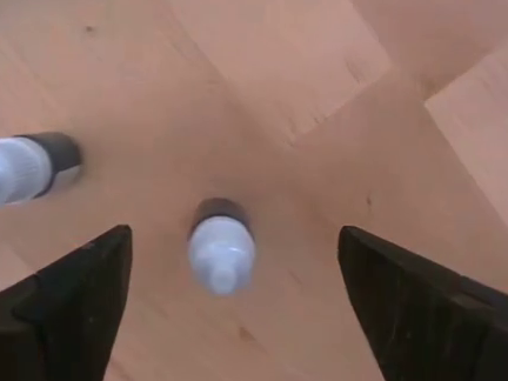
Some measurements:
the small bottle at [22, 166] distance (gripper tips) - 0.063 metres.
